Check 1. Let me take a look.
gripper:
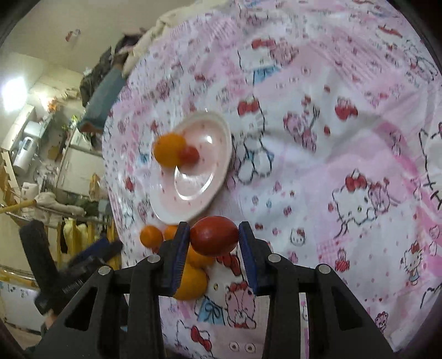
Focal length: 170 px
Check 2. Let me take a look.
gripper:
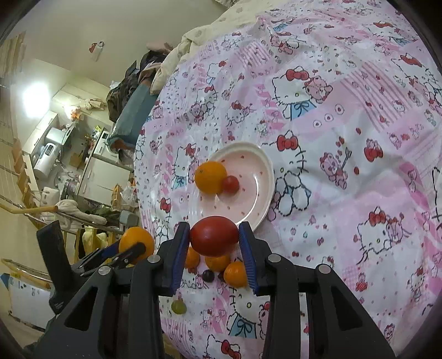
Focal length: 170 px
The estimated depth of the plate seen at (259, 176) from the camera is twenty-eight centimetres.
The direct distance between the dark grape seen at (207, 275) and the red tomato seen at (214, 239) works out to twenty-one centimetres.
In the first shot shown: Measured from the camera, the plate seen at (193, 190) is twenty-seven centimetres away.
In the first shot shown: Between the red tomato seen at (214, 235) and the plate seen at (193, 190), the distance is seventeen centimetres.
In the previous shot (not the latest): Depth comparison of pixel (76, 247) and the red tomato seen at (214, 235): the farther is pixel (76, 247).
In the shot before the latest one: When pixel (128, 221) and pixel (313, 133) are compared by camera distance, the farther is pixel (128, 221).
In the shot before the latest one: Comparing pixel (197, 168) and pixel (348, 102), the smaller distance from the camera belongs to pixel (348, 102).
